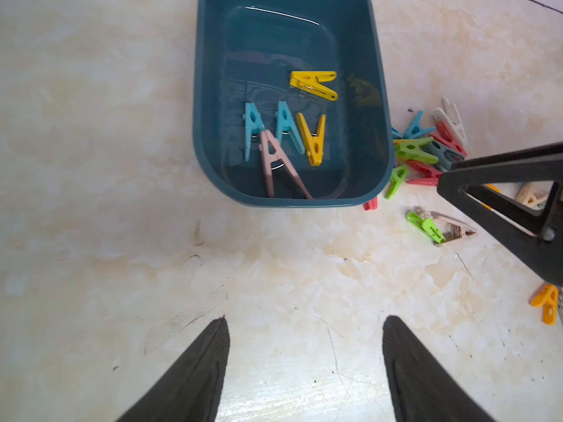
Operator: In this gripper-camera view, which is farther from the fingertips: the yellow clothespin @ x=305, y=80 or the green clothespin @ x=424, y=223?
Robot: the yellow clothespin
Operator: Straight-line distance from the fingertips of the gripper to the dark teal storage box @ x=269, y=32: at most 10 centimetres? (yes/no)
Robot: no
